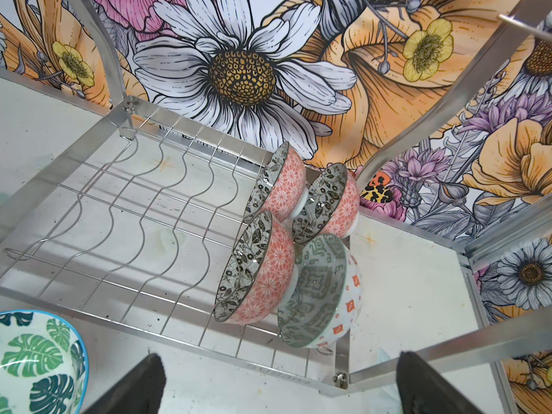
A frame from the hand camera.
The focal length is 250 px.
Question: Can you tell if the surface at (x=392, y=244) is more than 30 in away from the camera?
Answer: no

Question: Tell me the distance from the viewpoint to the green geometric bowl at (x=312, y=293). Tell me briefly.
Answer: Its depth is about 12.1 in.

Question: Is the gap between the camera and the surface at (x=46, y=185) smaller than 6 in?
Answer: no

